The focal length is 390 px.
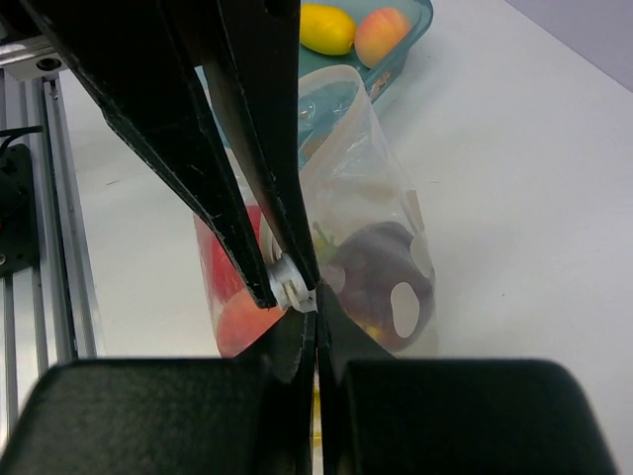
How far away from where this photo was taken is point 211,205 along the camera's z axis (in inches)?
3.52

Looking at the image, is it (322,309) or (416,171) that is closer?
(322,309)

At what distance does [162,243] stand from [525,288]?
38.5 centimetres

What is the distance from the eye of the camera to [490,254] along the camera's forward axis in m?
0.400

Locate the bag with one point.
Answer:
(346,149)

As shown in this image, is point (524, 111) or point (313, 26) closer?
point (524, 111)

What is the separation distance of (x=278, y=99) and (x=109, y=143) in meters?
0.522

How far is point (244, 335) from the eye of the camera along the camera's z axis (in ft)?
0.666

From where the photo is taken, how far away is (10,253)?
42.5 centimetres

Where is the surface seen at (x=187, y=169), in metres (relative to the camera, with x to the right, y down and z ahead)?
(-0.028, -0.015, 0.083)

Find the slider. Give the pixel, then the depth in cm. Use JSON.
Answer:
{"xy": [290, 282], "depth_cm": 11.6}

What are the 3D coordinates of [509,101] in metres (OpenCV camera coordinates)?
(0.252, -0.187, 0.511)

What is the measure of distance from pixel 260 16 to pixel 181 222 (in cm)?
39.8

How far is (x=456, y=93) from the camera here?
525 millimetres

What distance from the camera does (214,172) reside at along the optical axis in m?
0.086

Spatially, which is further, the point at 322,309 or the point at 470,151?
the point at 470,151

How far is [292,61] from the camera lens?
0.086 metres

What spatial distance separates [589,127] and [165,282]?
539 mm

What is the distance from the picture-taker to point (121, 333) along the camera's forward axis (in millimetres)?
382
